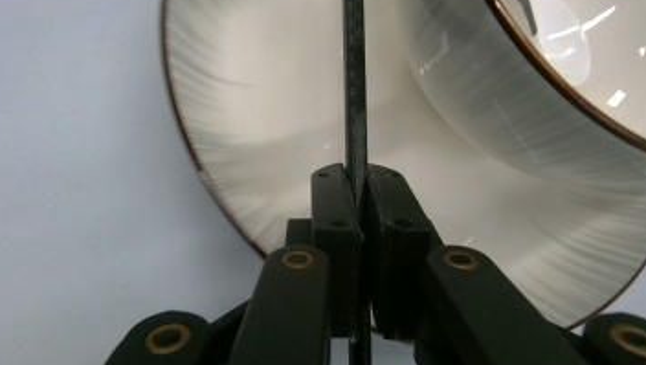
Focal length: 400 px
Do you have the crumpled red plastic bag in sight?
No
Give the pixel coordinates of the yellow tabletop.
No yellow tabletop in view
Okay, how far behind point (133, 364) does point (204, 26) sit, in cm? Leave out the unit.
6.7
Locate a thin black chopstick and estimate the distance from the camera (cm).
(353, 90), 9.9 centimeters
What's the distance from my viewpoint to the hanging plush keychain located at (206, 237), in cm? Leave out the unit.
Not in frame
